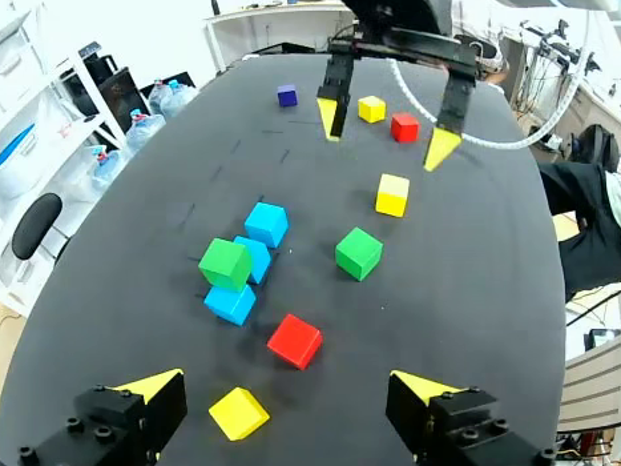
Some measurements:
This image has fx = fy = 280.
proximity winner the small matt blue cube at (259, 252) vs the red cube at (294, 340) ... red cube
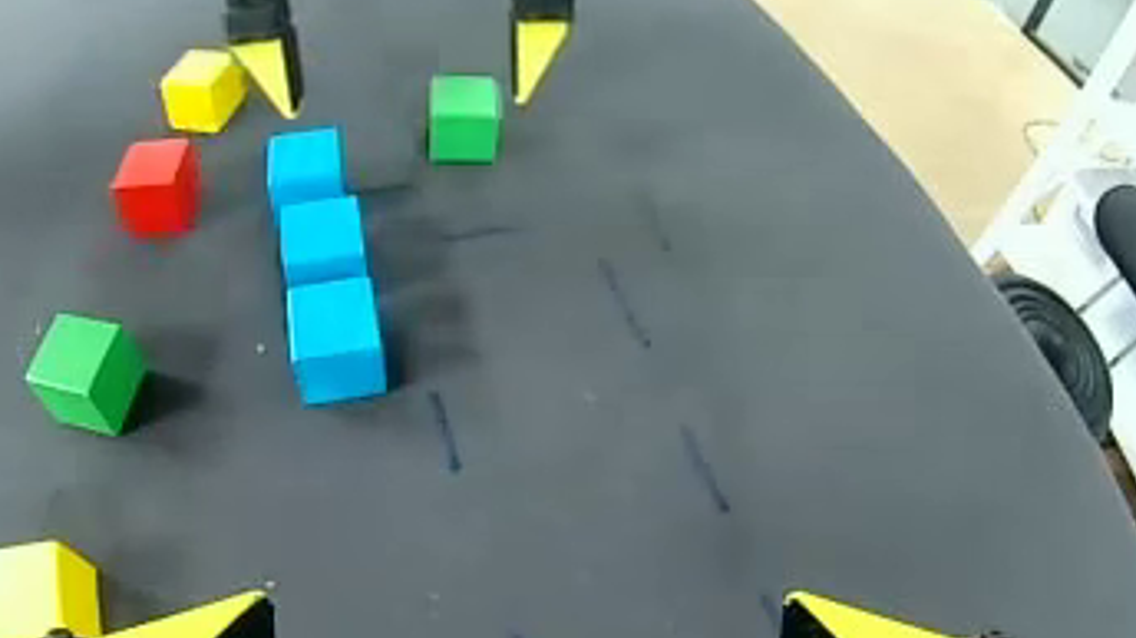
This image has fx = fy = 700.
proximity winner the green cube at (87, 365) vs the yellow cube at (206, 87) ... green cube
